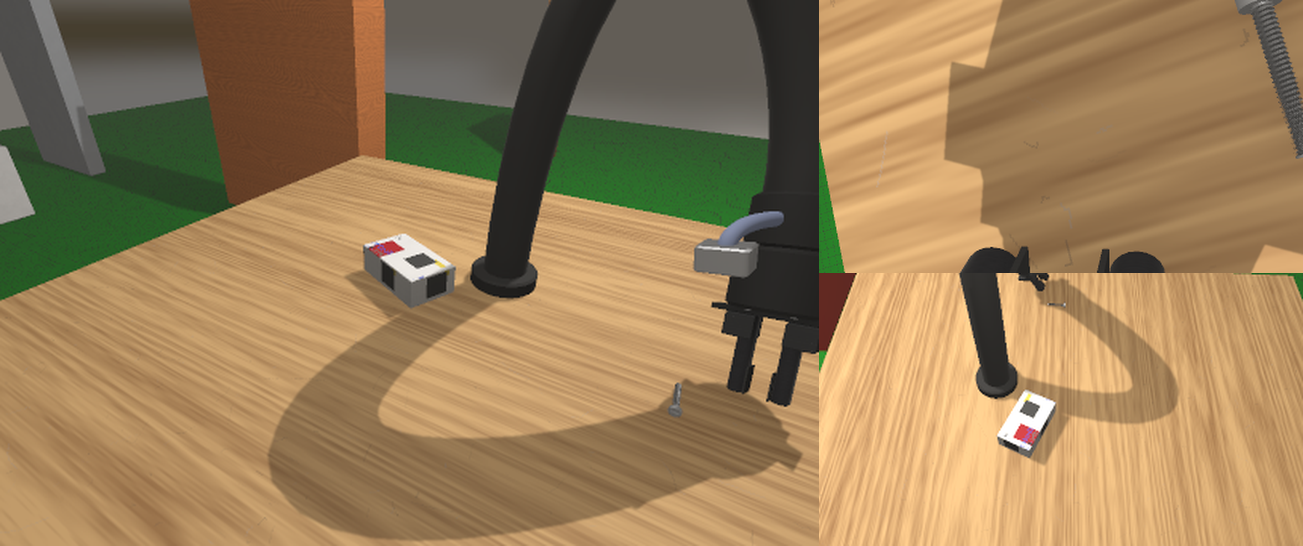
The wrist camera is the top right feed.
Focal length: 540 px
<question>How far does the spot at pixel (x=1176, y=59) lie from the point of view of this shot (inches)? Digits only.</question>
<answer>5.4</answer>
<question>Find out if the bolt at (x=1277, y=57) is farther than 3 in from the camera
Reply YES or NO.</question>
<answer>YES</answer>
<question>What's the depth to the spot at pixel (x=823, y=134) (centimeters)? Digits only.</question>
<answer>18.9</answer>
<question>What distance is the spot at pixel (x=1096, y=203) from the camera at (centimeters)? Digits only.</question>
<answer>14.7</answer>
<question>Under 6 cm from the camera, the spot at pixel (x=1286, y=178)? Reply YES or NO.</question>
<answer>NO</answer>
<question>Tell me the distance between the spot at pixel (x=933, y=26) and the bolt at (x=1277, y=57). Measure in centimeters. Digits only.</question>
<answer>10.4</answer>
